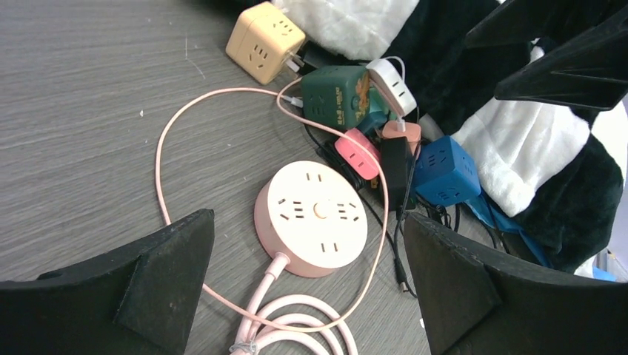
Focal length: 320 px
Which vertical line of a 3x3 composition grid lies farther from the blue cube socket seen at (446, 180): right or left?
left

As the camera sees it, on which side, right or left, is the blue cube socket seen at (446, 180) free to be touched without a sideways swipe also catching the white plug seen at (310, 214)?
right

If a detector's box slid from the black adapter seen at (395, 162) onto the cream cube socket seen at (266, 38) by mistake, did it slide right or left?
left

